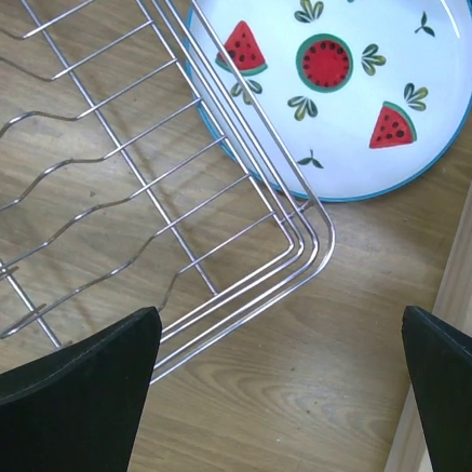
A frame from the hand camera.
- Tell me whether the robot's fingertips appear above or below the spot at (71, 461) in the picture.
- Above
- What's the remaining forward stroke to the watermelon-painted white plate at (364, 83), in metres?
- About 0.217 m
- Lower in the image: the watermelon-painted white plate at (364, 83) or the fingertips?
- The fingertips
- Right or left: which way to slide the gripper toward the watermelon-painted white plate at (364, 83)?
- Right
